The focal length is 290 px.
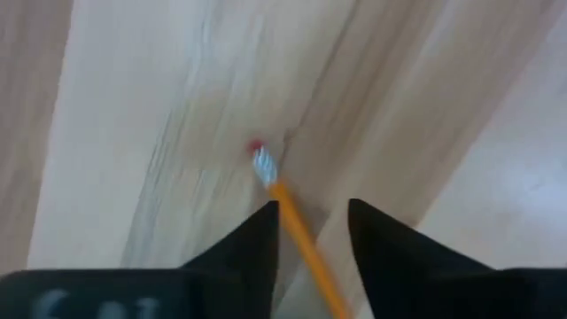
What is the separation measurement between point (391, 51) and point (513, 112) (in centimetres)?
6.1

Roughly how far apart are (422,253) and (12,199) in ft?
0.562

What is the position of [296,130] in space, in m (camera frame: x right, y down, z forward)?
(0.004, -0.014, 0.123)

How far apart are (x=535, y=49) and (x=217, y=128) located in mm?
133

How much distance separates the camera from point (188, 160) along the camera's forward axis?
127mm

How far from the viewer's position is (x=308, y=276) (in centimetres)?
15.0

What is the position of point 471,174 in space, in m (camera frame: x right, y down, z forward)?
(0.086, 0.005, 0.132)

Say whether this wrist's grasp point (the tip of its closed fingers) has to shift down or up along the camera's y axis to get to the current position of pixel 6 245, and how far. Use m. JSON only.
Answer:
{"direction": "down", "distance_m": 0.022}

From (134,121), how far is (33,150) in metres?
0.048

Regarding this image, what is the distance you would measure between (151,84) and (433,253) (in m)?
0.114

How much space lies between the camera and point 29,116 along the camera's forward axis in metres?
0.119

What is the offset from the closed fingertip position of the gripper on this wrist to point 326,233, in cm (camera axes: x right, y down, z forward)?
(1.0, 1.6, 3.1)

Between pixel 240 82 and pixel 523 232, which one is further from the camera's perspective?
pixel 523 232

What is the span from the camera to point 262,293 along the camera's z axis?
0.238 ft

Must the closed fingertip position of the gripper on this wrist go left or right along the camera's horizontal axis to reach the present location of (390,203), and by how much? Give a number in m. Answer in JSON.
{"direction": "right", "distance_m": 0.039}

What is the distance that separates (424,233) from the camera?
0.142 m

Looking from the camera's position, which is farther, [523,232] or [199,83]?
[523,232]

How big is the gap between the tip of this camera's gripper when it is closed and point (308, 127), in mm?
37

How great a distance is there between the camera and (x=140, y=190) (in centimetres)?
13.1

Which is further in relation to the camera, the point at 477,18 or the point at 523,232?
the point at 523,232

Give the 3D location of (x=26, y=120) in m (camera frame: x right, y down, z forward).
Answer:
(-0.110, -0.017, 0.120)

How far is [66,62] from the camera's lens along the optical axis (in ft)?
0.369

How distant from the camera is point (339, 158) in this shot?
12.8cm

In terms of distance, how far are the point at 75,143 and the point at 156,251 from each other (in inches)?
2.45

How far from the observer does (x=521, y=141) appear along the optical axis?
127mm
